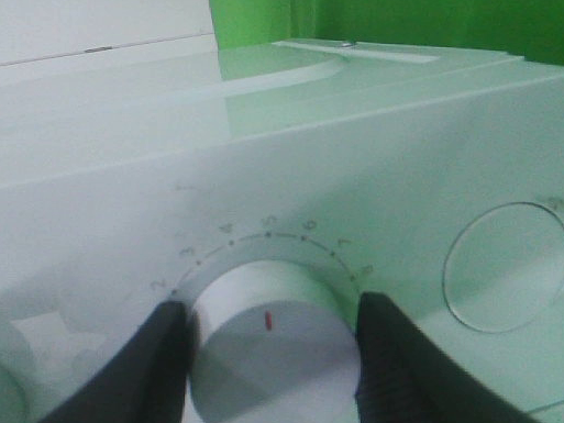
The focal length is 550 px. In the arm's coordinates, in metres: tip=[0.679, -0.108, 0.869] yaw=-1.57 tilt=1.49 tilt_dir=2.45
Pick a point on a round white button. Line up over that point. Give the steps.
Round white button: at (508, 265)
Spot straight below the gripper: (264, 341)
Offset right in the image ≈ -0.011 m, after correcting for the viewing angle (in raw pixels, the point is right of the landing spot)
Offset up in the image ≈ -0.008 m, after correcting for the viewing angle (in raw pixels, the point is above the landing spot)
Image right, in the arm's axes = (cos(yaw), sin(yaw)) = (cos(-1.57), sin(-1.57)) = (0.001, -1.000)
Image up, in the arm's axes = (-sin(yaw), cos(yaw)) = (1.000, 0.001)
Move = offset right × image right + offset up × image up = -0.011 × (0.001, -1.000) + (-0.008) × (1.000, 0.001) = (-0.008, 0.011) m
New position = tip + move = (0.679, -0.108) + (-0.008, 0.011) = (0.671, -0.097) m
Length of the move = √((-0.008)² + 0.011²) = 0.014 m
Lined up before moving (within 0.02 m)? 0.014 < 0.02, so yes
